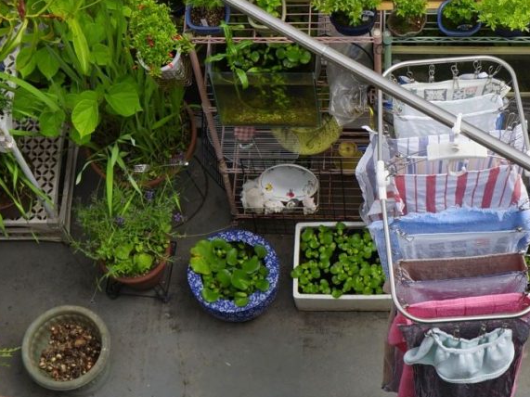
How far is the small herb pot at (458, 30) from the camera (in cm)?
430.1
